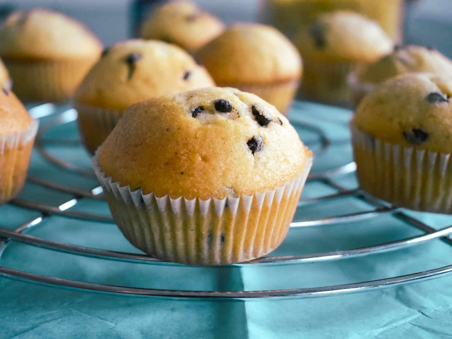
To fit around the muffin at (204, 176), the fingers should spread 6.9 cm.
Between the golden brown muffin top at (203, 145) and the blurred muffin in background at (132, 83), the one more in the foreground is the golden brown muffin top.
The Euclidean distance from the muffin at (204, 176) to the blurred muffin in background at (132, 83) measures 9.2 cm.
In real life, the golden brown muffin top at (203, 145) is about 6.6 cm long.
